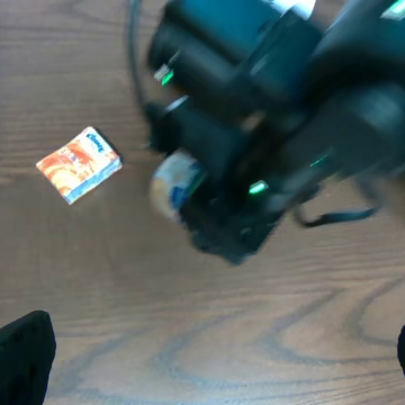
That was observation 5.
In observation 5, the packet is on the left.
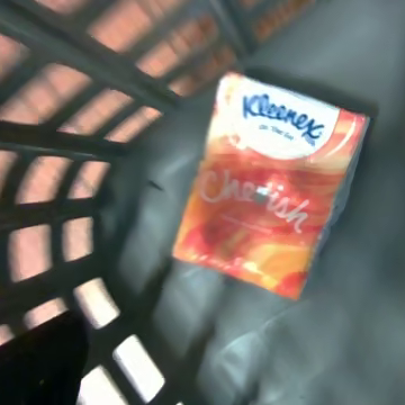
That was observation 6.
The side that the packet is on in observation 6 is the right.
